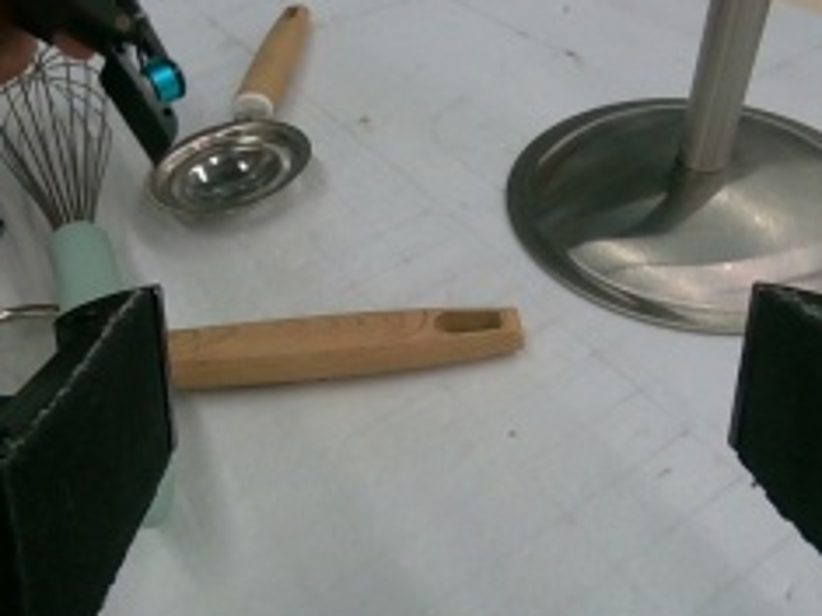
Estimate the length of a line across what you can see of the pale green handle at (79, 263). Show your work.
Actual size ≈ 2.0 cm
Endpoints: (55, 271), (112, 254)
Size in pixels = sqrt((112 - 55)^2 + (271 - 254)^2) = 59 px
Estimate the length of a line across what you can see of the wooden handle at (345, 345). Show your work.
Actual size ≈ 1.9 cm
Endpoints: (343, 317), (348, 376)
Size in pixels = sqrt((348 - 343)^2 + (376 - 317)^2) = 59 px
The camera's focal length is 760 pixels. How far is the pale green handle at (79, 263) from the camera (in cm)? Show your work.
Distance from the camera = focal length * actual size / size in pixels = 760 * 2.0 / 59 = 25.8 cm
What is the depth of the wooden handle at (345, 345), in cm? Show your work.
Distance from the camera = focal length * actual size / size in pixels = 760 * 1.9 / 59 = 24.5 cm
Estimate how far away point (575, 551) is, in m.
0.20
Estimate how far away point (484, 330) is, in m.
0.25
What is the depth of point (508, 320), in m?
0.25
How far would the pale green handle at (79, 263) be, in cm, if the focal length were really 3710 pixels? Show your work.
Distance from the camera = focal length * actual size / size in pixels = 3710 * 2.0 / 59 = 125.8 cm
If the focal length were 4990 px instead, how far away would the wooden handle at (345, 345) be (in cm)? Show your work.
Distance from the camera = focal length * actual size / size in pixels = 4990 * 1.9 / 59 = 160.7 cm
